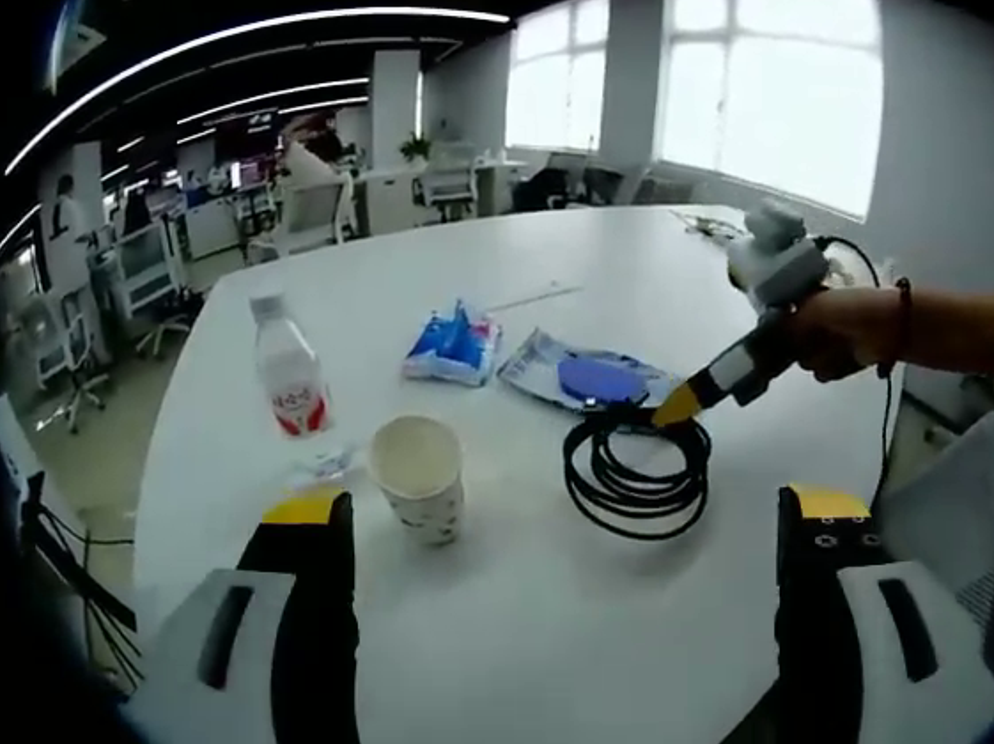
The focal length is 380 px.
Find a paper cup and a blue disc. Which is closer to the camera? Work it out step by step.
Paper cup: at (417, 452), depth ≈ 23.5 cm
Blue disc: at (585, 378), depth ≈ 41.8 cm
Compare the depths: 23.5 < 41.8
Closer to the camera: paper cup
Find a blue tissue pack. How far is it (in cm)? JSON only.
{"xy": [456, 349], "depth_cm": 43.4}
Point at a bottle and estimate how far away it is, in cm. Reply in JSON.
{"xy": [291, 376], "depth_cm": 22.0}
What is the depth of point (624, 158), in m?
2.945
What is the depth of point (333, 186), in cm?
152.2
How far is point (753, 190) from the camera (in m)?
2.142
